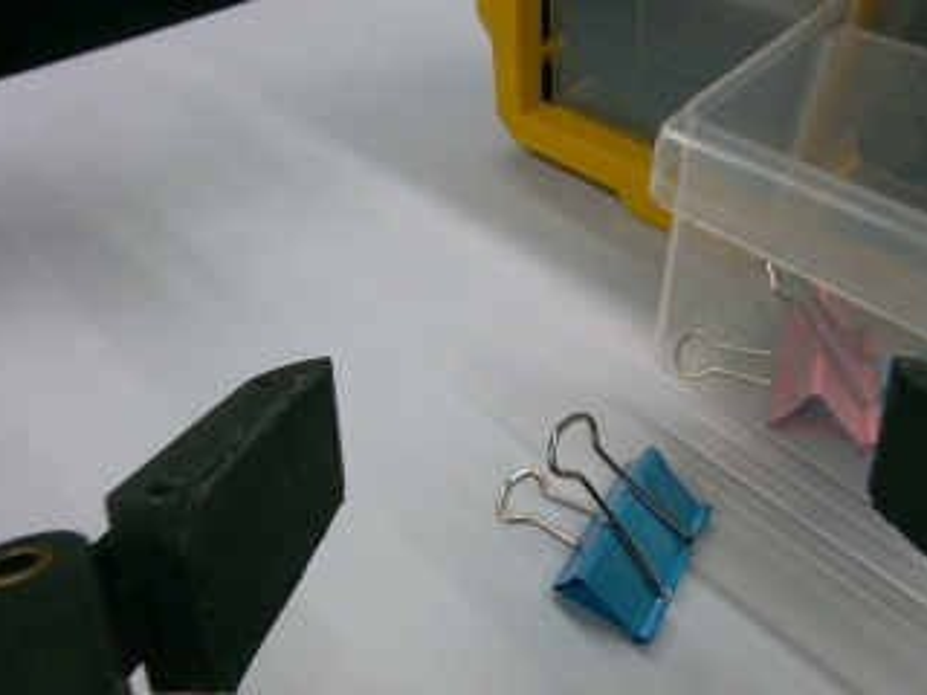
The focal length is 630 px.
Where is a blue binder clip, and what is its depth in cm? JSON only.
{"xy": [624, 566], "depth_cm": 15.5}
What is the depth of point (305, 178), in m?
0.287
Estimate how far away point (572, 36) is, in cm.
25.3
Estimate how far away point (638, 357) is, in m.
0.216
